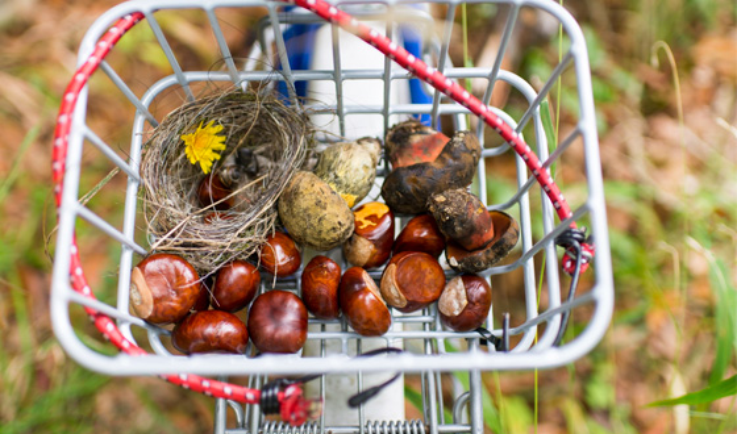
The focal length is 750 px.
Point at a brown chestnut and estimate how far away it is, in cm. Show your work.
Pixel: (211, 333)
Edges: (171, 334), (248, 333)
Apparent size = √((248 - 171)² + (334 - 333)²) = 77 px
True size ≈ 3.1 cm
Depth = focal length · true size / apparent size = 750 · 3.1 / 77 = 30.2 cm
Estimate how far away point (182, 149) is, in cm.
34.1
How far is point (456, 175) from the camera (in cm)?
32.6
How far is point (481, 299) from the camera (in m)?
0.319
